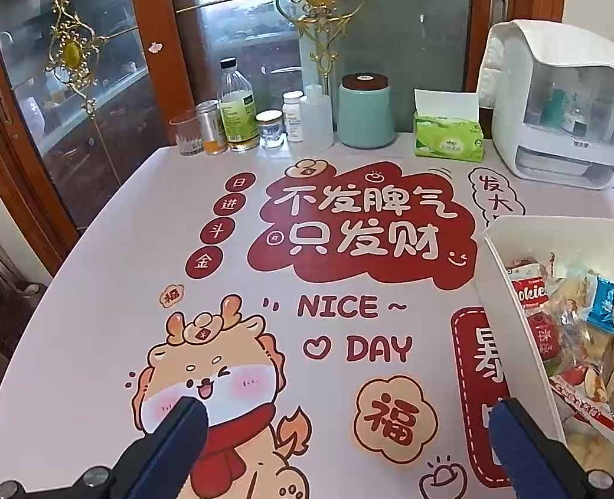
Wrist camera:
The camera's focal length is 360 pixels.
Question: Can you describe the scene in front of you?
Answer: You are facing a table with a pale cover decorated with red Chinese lettering and a cartoon animal wearing a scarf. Bottles, containers and other household items are lined up along the far edge, with a white container of wrapped snacks on the right. Behind the table is a wooden cabinet with glass doors.

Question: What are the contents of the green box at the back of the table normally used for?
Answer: Wiping hands, faces or small spills

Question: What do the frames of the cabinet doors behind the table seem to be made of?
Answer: Brown wood

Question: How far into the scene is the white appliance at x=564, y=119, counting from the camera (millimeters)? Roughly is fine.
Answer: 470

